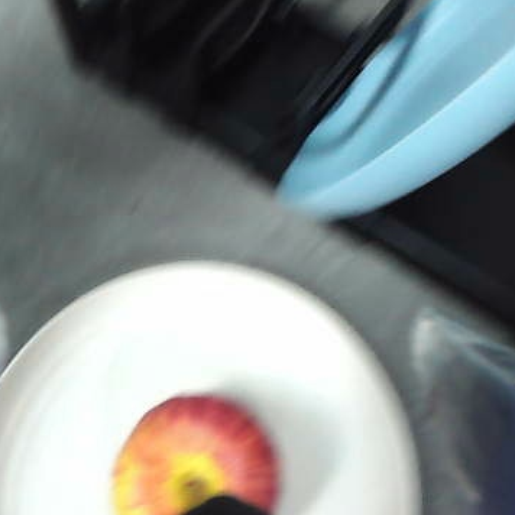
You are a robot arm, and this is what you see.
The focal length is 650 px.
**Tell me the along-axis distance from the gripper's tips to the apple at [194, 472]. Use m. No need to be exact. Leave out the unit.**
0.08

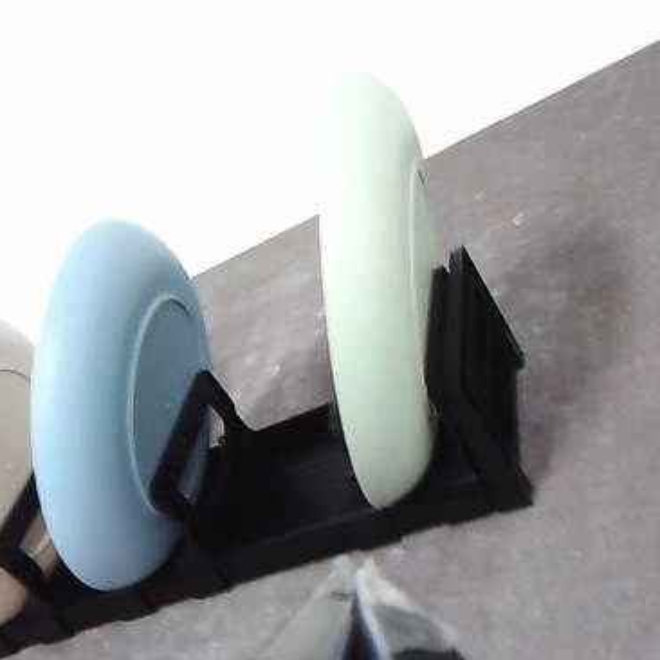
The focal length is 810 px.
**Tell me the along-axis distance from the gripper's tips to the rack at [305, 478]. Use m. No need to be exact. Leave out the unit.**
0.32

